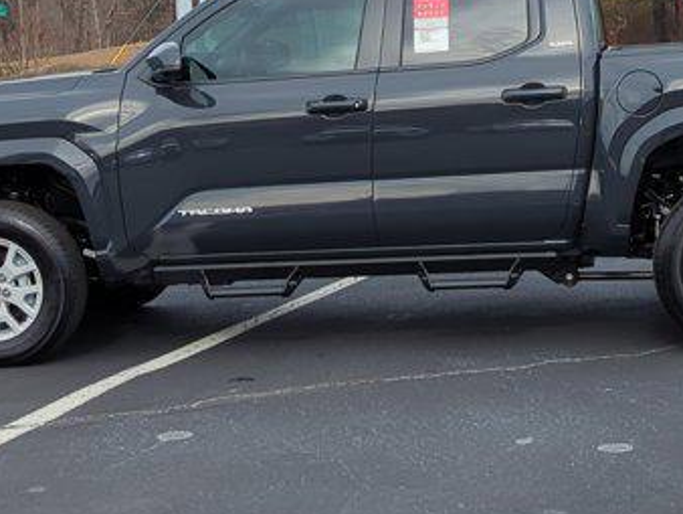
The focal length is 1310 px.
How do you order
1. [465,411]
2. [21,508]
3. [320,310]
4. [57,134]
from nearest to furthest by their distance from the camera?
[21,508] → [465,411] → [57,134] → [320,310]

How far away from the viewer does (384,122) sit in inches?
245

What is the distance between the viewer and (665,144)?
6.24 metres

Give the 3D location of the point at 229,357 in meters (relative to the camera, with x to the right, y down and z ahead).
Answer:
(-0.56, 0.50, 6.71)

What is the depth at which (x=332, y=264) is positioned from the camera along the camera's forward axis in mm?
6391

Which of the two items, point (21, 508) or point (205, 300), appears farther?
point (205, 300)

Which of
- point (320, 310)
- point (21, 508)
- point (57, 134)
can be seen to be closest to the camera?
point (21, 508)

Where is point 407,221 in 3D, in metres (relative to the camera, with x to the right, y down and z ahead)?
(0.31, -0.17, 6.26)

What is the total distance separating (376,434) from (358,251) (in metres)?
1.32

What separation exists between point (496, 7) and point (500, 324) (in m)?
1.78

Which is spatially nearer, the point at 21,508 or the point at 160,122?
the point at 21,508

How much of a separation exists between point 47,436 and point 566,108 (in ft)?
8.98

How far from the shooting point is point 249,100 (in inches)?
249

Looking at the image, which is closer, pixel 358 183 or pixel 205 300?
pixel 358 183

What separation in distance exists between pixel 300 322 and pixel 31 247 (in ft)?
5.33

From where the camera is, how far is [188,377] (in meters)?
6.34

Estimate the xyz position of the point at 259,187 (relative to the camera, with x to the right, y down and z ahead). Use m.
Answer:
(-0.39, -0.34, 6.33)

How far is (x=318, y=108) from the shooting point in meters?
6.23

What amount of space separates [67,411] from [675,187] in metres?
3.19

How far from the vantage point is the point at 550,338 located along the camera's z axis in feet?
22.0

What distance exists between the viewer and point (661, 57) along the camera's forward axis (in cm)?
610

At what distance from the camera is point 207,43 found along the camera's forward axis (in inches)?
256

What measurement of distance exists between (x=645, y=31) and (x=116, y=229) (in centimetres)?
5076
